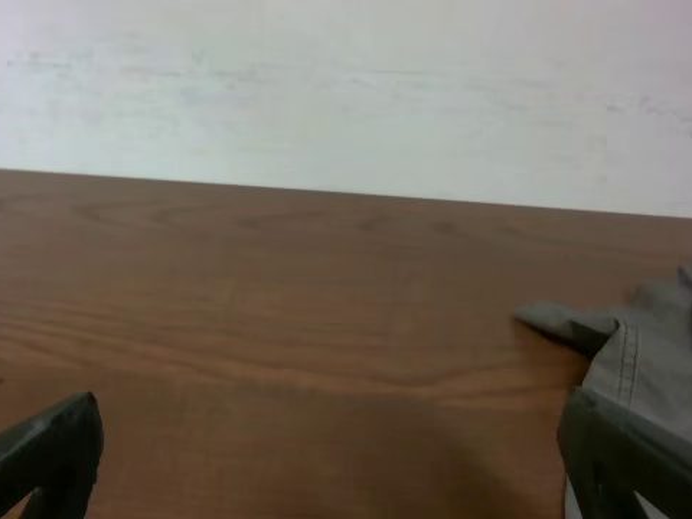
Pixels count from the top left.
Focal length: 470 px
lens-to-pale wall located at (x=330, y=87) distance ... 54.6 cm
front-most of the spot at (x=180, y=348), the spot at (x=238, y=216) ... the spot at (x=180, y=348)
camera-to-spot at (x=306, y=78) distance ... 54.2 cm
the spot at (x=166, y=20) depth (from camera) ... 52.0 cm
